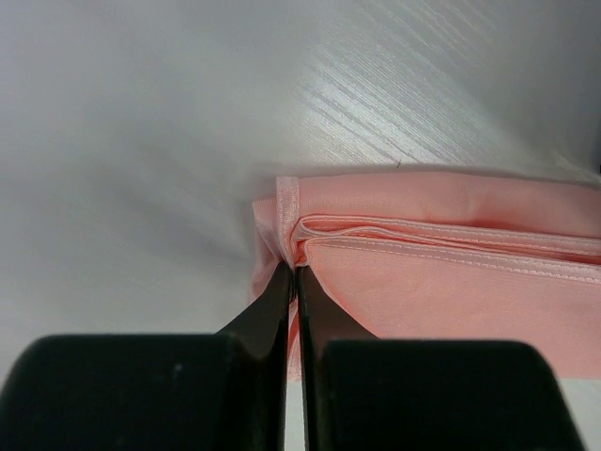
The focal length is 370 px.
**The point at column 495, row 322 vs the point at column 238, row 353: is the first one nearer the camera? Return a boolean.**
false

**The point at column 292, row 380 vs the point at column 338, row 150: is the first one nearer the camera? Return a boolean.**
true

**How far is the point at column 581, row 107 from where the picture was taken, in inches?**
roughly 6in

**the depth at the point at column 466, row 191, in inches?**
roughly 6in

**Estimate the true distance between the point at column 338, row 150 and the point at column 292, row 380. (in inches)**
roughly 3in

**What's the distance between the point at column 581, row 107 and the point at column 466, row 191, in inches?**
roughly 2in

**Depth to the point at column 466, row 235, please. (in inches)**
roughly 6in

